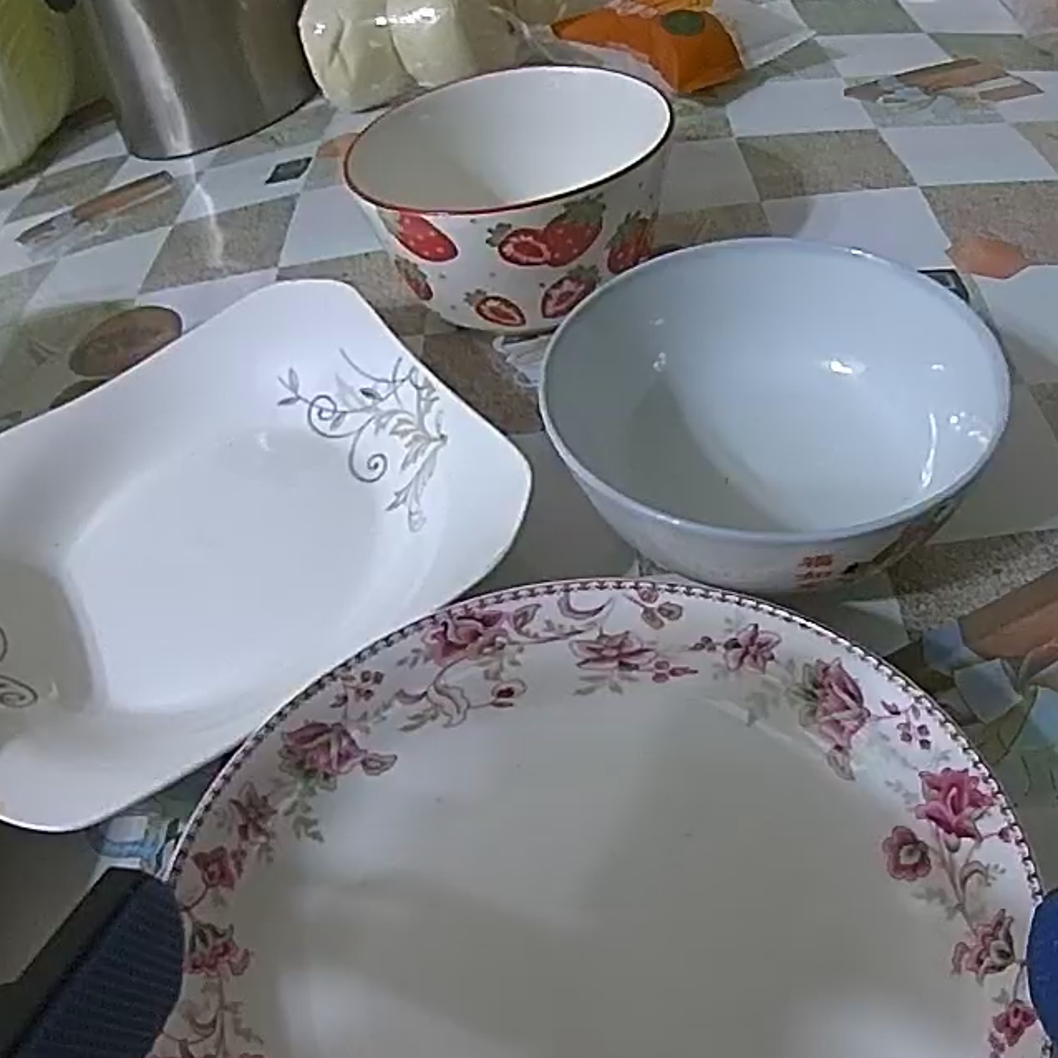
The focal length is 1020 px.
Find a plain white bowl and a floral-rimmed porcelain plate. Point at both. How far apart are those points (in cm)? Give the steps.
Plain white bowl: at (776, 417), depth ≈ 28.7 cm
Floral-rimmed porcelain plate: at (601, 1052), depth ≈ 19.3 cm
Gap across the image ≈ 15.2 cm
Depth gap = 28.7 − 19.3 = 9.4 cm
Total distance = √(gap across the image² + depth gap²) = √(15.2² + 9.4²) = 17.9 cm
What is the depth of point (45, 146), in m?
0.563
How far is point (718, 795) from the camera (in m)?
0.225
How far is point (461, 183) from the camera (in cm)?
37.4
